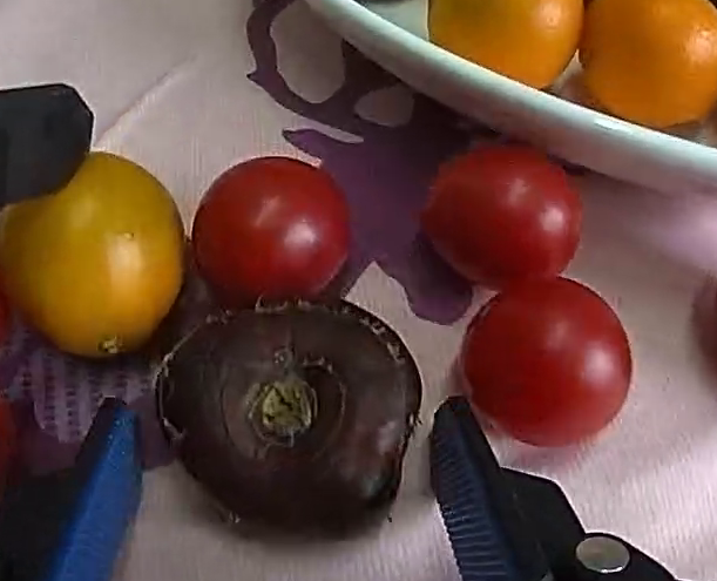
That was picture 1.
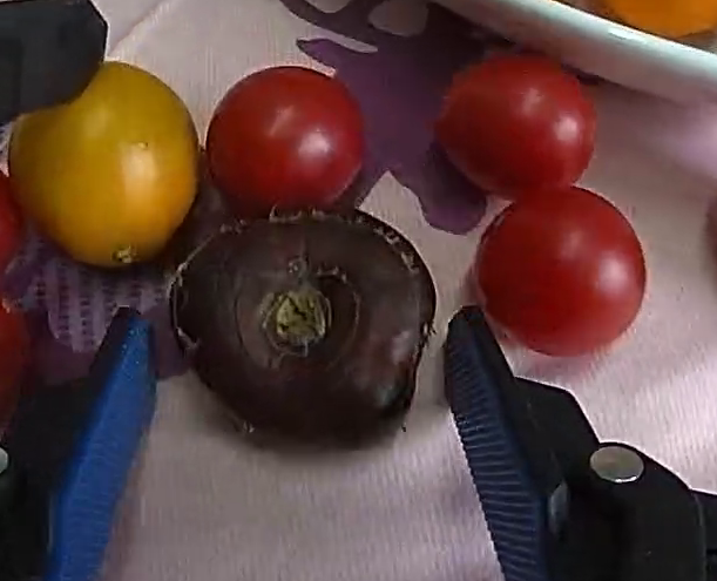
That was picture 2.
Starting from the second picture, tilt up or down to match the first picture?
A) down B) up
B
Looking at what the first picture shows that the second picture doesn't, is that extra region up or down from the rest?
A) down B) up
B
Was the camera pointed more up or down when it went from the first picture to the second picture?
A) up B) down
B
